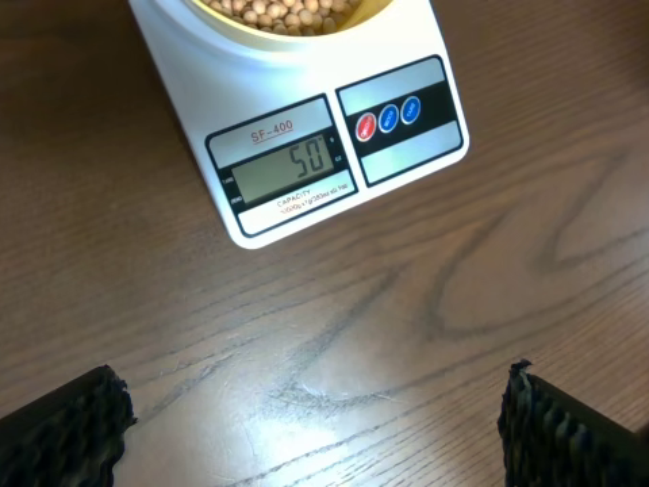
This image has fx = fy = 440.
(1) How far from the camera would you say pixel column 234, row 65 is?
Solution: 21.2 cm
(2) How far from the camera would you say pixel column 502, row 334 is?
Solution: 28.9 cm
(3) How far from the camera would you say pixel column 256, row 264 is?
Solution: 24.2 cm
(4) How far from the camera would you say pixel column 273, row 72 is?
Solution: 21.9 cm
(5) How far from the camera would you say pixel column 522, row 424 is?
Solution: 9.8 cm
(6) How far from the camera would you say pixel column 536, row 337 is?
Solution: 29.7 cm
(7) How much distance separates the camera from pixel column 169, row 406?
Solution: 23.2 cm
